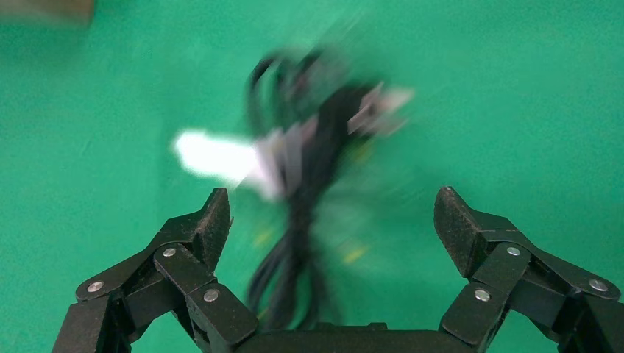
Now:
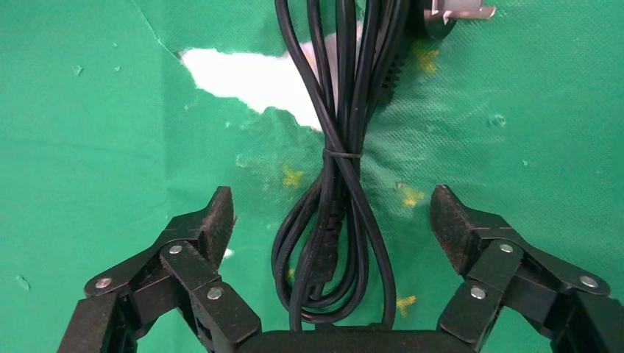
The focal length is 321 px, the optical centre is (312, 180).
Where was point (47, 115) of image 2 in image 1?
[86, 184]
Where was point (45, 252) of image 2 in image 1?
[66, 300]
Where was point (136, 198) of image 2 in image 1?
hidden
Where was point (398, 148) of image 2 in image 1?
[369, 226]
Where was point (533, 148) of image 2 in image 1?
hidden
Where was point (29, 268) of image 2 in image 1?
[48, 314]
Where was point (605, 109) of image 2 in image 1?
[515, 205]
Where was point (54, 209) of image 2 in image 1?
[81, 262]
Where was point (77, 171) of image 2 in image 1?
[106, 231]
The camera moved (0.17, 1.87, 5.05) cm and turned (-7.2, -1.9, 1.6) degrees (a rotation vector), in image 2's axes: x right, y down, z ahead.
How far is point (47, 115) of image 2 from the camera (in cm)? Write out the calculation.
Match in image 1: (86, 184)
Lens distortion: small
With the camera's turn undone = (86, 184) rotated by (7.2, 1.9, -1.6) degrees = (100, 150)
Disparity in x = 100 - 47 = 53 px
Pixels from centre = 100 - 312 = -212 px
Depth = (focal length * move right - pixels from centre * move ahead) / disparity = (321 * 0.17 - (-212) * 5.05) / 53 = (54.57 - (-1070.6)) / 53 = 1125.17 / 53 = 21.2 cm
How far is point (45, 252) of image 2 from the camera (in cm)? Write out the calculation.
Match in image 1: (66, 300)
Lens distortion: small
With the camera's turn undone = (66, 300) rotated by (7.2, 1.9, -1.6) degrees = (94, 260)
Disparity in x = 94 - 45 = 49 px
Pixels from centre = 94 - 312 = -218 px
Depth = (focal length * move right - pixels from centre * move ahead) / disparity = (321 * 0.17 - (-218) * 5.05) / 49 = (54.57 - (-1100.9)) / 49 = 1155.47 / 49 = 23.6 cm
